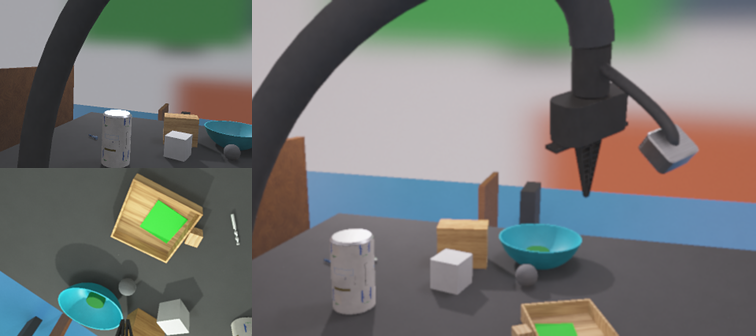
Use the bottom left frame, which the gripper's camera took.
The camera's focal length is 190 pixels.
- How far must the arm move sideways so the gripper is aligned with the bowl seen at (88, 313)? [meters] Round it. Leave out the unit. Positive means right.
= -0.12
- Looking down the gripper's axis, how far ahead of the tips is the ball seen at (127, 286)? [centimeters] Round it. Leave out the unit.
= 23
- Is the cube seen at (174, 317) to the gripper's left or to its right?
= right
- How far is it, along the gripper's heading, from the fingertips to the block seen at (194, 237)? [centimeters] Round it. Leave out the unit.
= 19
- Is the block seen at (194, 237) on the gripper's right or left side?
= right
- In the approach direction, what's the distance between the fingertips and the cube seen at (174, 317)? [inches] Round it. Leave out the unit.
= 8
